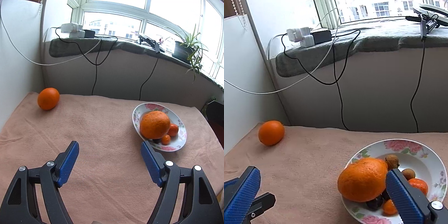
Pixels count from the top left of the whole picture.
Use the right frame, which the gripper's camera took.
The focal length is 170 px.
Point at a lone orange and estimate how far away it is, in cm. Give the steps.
Pixel: (271, 133)
Endpoints: (271, 120), (271, 146)
Apparent span = 146 - 120 = 26 px
Actual span ≈ 6.8 cm
Depth = focal length * actual span / apparent span = 170 * 6.8 / 26 = 44.5 cm
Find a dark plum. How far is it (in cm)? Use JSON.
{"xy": [375, 202], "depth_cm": 22.6}
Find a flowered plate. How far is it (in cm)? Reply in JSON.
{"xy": [426, 167], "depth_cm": 24.5}
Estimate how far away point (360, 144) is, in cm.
36.8
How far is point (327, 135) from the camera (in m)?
0.42
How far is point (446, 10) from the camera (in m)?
0.51
